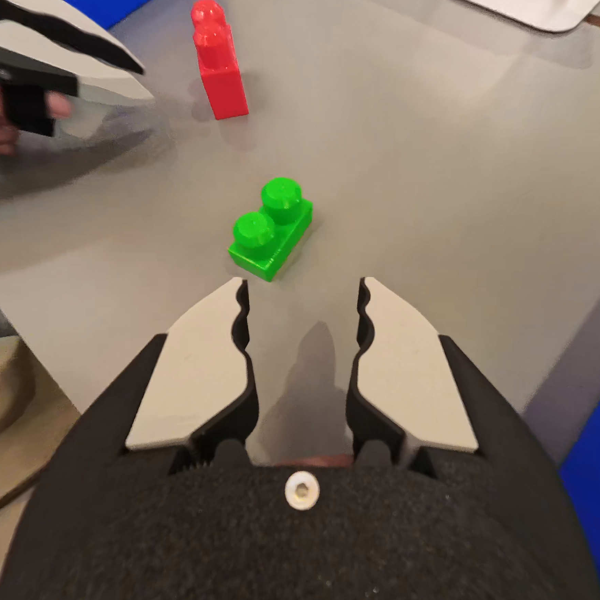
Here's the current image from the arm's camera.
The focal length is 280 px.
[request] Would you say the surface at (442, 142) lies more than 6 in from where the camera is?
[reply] Yep
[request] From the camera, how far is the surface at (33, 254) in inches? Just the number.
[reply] 8.5
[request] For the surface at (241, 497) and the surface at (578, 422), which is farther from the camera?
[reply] surface at (578, 422)
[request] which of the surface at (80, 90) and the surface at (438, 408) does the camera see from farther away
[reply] surface at (80, 90)
